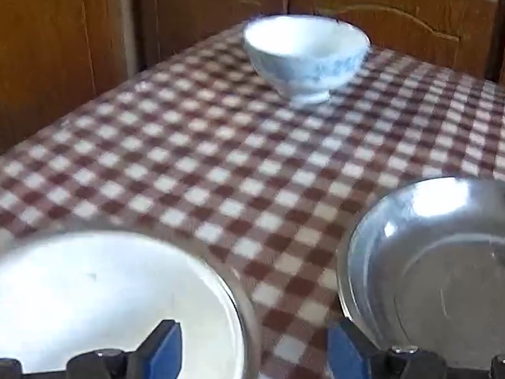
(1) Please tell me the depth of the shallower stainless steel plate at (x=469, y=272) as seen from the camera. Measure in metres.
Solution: 0.297 m
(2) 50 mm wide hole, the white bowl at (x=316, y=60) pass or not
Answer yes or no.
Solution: no
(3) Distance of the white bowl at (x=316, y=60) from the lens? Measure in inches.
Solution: 16.7 in
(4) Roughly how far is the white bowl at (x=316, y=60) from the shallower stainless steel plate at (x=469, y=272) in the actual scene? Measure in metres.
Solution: 0.235 m
